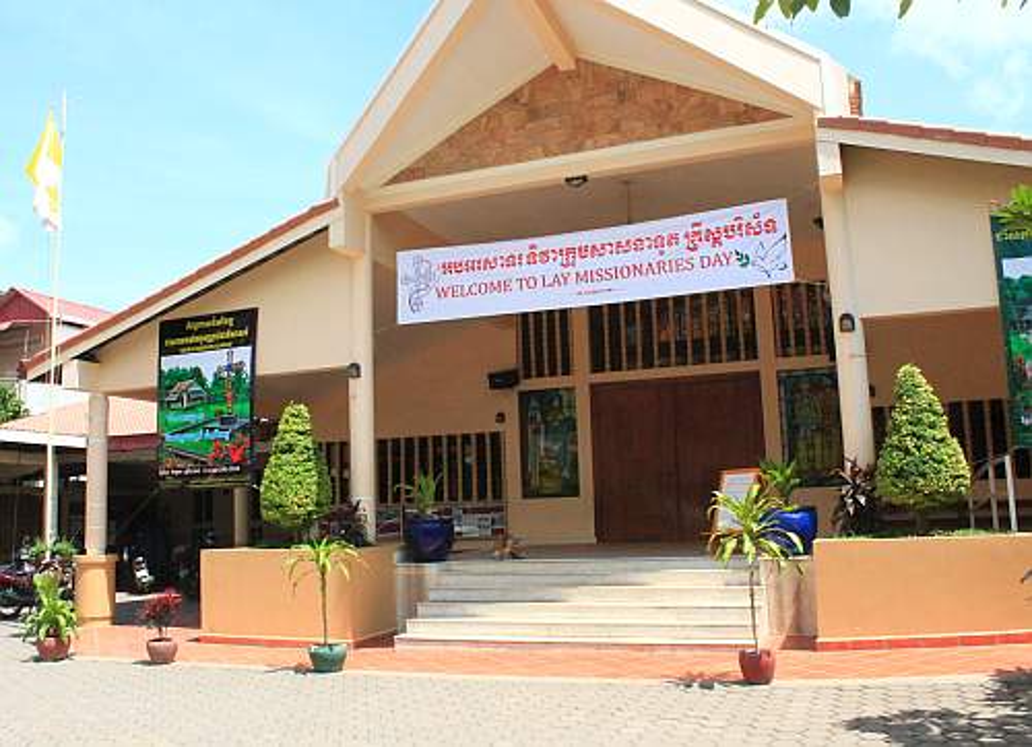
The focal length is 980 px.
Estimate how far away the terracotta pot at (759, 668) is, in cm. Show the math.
Edges: (739, 666), (775, 666)
Actual size ~ 27.5 cm
Size in the image = 775 - 739 = 36 px
Depth = focal length * actual size / size in the image = 980 * 27.5 / 36 = 748.6 cm
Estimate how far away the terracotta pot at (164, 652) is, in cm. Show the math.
Edges: (146, 649), (178, 649)
Actual size ~ 31.3 cm
Size in the image = 178 - 146 = 32 px
Depth = focal length * actual size / size in the image = 980 * 31.3 / 32 = 958.6 cm
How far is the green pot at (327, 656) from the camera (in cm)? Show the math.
Edges: (307, 655), (347, 655)
Actual size ~ 35.2 cm
Size in the image = 347 - 307 = 40 px
Depth = focal length * actual size / size in the image = 980 * 35.2 / 40 = 862.4 cm
